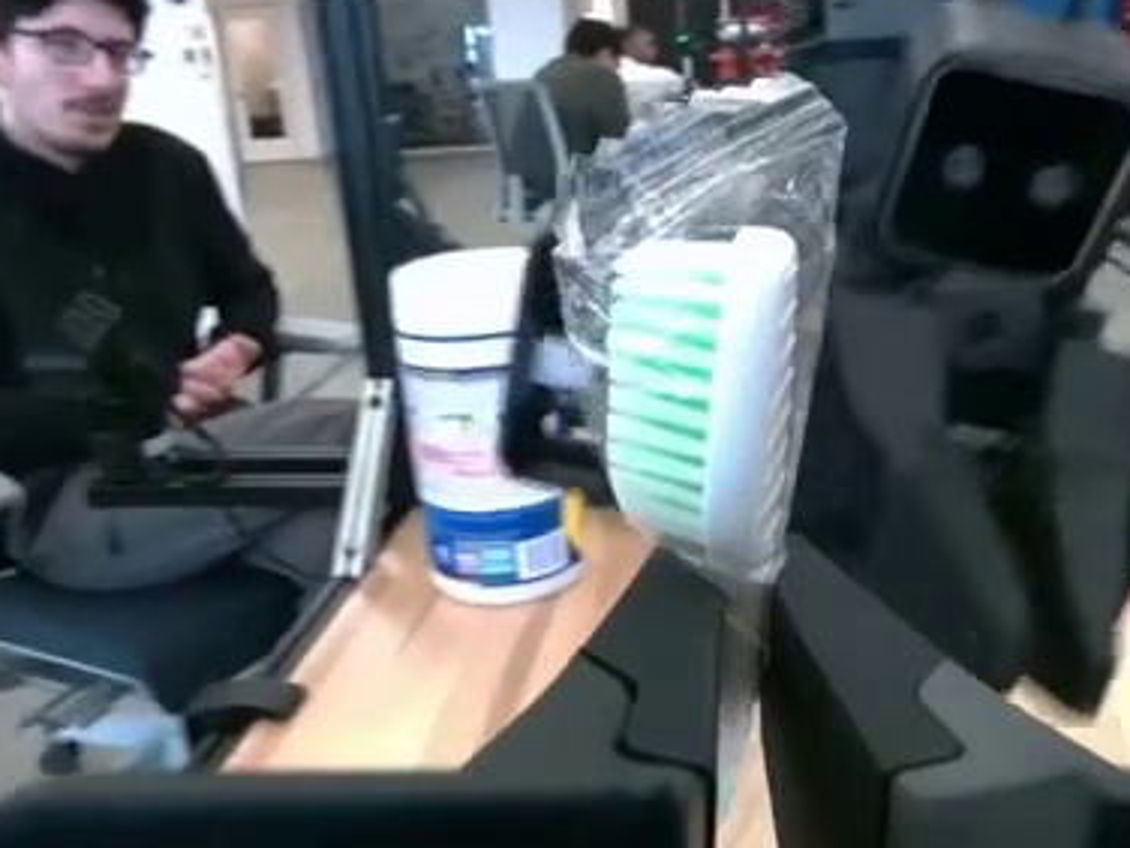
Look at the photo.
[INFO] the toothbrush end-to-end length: 28 mm
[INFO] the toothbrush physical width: 17 mm
